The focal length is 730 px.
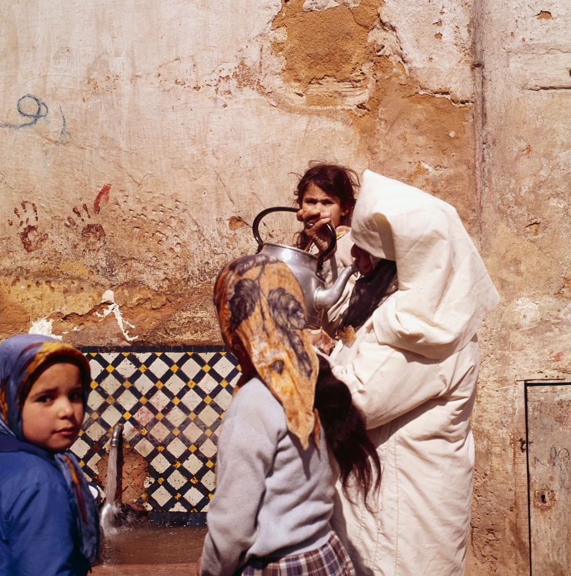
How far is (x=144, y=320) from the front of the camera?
13.2ft

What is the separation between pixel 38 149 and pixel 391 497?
279cm

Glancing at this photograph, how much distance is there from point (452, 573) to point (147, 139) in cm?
268

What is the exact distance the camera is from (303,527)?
1.86 meters

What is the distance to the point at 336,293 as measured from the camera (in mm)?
2608

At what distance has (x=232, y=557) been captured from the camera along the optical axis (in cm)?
179

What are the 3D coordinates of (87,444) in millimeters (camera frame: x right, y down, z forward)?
(-1060, 837, 3935)

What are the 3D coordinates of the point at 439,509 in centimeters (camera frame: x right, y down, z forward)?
(50, 72, 238)

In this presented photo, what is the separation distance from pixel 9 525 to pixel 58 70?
300cm

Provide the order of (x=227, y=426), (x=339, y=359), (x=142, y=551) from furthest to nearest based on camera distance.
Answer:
(x=142, y=551), (x=339, y=359), (x=227, y=426)

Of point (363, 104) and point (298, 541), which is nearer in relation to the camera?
point (298, 541)

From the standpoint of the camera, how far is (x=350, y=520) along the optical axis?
2.40 meters

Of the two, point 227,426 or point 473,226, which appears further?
point 473,226

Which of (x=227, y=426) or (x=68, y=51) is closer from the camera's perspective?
(x=227, y=426)

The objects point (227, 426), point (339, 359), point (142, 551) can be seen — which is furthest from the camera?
point (142, 551)

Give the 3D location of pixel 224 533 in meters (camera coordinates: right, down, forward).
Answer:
(-0.15, 0.59, 1.77)

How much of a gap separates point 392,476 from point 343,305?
711 millimetres

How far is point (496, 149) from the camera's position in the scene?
153 inches

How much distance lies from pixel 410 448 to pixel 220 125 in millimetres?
2269

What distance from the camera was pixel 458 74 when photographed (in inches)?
154

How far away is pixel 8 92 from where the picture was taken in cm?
404

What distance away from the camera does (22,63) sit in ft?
13.2

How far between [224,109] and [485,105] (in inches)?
55.0
